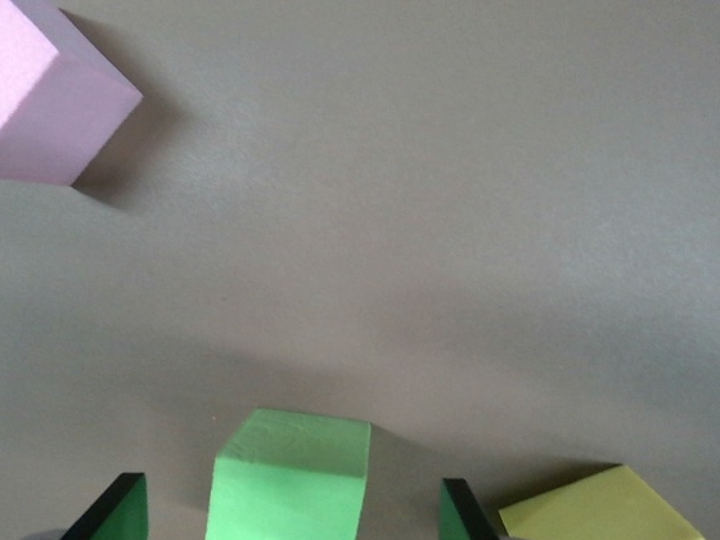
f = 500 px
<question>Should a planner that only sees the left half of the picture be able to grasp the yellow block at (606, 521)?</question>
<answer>no</answer>
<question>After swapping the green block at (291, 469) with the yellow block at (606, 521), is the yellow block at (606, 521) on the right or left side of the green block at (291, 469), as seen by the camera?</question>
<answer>left</answer>
